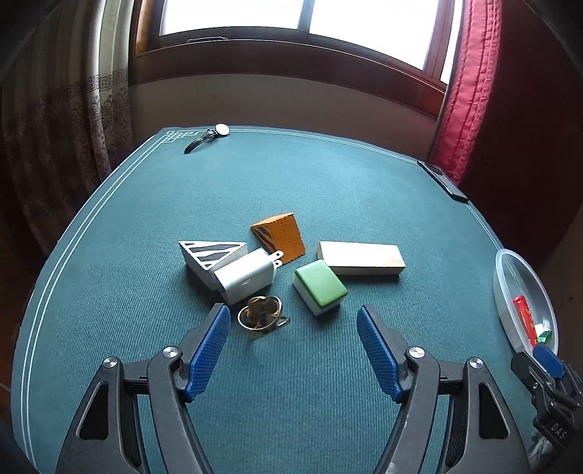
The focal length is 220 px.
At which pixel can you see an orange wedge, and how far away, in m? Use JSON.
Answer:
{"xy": [281, 236], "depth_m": 0.207}

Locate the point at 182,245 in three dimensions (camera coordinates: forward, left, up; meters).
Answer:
(0.168, 0.090, 0.002)

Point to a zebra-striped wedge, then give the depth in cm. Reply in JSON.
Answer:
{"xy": [209, 255], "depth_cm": 16.6}

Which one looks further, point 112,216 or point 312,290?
point 112,216

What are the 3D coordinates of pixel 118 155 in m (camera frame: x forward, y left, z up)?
(0.551, 0.594, 0.316)

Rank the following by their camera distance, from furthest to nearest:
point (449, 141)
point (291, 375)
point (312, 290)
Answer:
point (449, 141) → point (312, 290) → point (291, 375)

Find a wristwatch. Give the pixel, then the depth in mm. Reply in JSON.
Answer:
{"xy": [207, 136], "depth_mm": 362}

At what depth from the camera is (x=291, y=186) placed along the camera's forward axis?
300 millimetres

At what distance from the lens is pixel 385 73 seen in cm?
48.6

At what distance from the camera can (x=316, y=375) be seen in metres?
0.145

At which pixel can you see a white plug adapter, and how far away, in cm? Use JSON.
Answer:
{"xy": [245, 276], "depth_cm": 15.9}

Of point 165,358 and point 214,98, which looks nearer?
point 165,358

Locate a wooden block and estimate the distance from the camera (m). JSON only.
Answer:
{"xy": [360, 257], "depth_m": 0.209}

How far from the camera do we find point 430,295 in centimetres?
20.9

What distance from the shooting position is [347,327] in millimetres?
174

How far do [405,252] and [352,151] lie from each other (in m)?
0.280

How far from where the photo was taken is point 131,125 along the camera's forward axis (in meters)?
0.543

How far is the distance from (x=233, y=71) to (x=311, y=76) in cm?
22.6

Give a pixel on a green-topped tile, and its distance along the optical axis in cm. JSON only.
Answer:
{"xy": [320, 285], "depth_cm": 17.4}

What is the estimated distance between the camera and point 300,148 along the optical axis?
39.8 centimetres

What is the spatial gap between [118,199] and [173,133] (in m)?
0.259

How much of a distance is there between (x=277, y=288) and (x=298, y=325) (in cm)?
3.8

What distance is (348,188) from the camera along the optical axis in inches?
12.62
